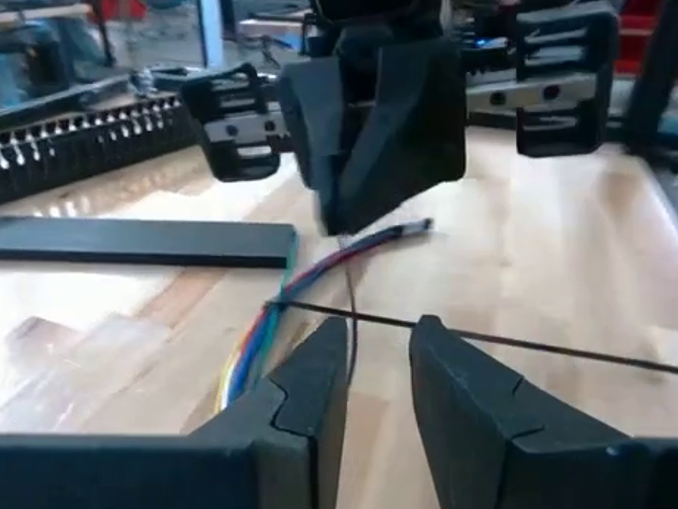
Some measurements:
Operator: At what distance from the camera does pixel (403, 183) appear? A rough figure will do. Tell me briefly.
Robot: Around 7 inches.
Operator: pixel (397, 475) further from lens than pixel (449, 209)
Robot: no
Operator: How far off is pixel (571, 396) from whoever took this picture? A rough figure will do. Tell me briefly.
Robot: Around 10 inches.
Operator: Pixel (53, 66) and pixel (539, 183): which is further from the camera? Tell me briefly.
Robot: It would be pixel (53, 66).
